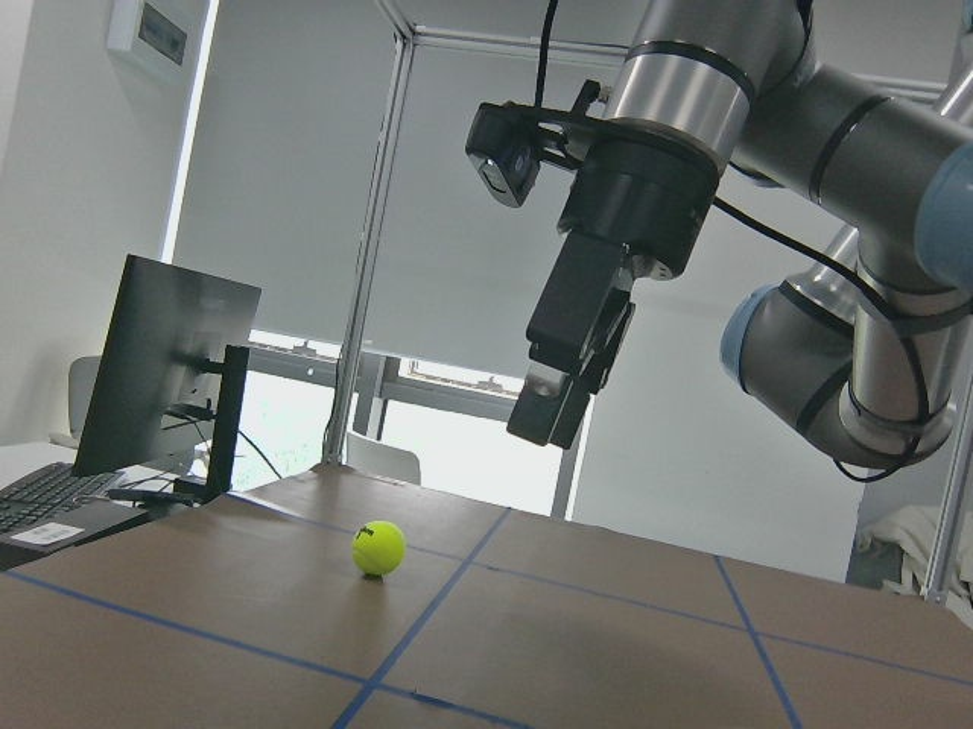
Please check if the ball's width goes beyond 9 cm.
no
